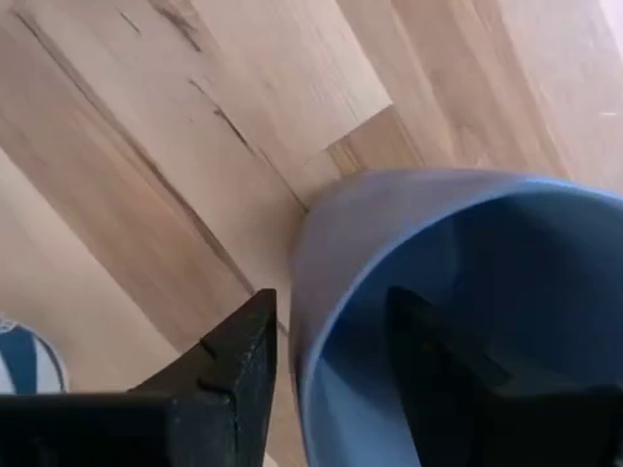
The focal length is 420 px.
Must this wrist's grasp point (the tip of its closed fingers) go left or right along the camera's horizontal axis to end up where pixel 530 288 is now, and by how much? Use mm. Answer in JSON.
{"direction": "right", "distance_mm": 62}

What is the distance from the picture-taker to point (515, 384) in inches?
2.44

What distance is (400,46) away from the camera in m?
0.160

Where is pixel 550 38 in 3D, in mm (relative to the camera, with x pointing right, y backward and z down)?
(93, -166, -76)

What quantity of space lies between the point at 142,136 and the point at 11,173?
51 millimetres

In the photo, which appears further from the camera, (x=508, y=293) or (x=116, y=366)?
(x=116, y=366)

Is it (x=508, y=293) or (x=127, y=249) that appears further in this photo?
(x=127, y=249)

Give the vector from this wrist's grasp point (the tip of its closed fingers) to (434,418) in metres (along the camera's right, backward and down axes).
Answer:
(0.016, 0.031, 0.016)

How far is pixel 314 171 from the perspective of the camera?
0.168m

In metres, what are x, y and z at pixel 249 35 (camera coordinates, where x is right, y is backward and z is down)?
(-0.022, -0.152, -0.072)

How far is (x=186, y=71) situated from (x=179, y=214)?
5.4 cm

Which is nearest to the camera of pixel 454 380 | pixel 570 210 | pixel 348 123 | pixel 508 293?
pixel 454 380

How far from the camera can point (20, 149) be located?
151 mm

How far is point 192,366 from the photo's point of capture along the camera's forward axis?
0.065 metres

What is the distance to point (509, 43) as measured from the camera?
165 mm

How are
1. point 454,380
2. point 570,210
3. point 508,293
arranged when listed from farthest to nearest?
point 508,293, point 570,210, point 454,380

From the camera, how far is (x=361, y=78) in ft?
0.528

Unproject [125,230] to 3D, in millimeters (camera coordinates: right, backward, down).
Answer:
(-74, -164, -1)

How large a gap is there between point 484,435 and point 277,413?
0.489 feet

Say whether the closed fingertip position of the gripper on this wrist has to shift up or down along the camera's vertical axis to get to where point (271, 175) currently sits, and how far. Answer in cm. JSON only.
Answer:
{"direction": "up", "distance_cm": 4.1}

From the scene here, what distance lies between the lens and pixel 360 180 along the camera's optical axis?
0.495ft

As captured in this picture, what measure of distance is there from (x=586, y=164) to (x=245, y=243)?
0.148 meters

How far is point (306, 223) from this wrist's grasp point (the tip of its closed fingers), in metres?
0.059

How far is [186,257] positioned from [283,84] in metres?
0.078

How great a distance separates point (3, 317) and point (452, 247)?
0.184 metres

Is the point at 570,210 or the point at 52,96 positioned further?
the point at 52,96

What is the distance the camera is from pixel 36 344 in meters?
0.159
